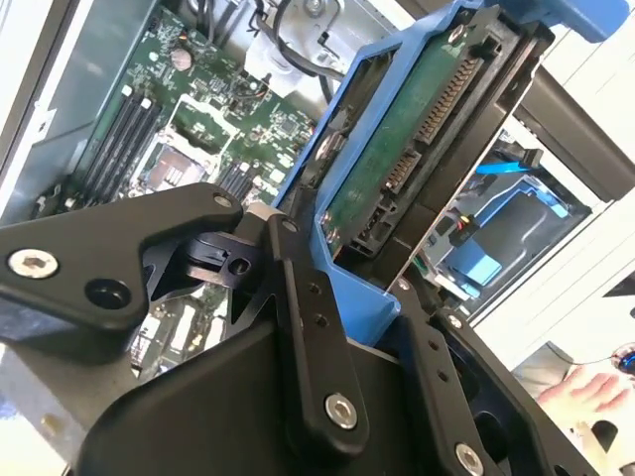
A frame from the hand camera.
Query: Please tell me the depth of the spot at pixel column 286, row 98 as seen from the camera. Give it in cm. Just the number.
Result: 41.8
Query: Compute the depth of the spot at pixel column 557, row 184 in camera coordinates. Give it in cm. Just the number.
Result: 31.9
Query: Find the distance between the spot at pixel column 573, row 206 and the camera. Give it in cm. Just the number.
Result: 33.4
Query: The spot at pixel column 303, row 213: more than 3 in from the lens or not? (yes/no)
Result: Yes.
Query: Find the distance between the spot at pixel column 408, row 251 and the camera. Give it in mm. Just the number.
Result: 110
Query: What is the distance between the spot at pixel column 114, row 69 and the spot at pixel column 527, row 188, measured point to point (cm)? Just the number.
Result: 40.5
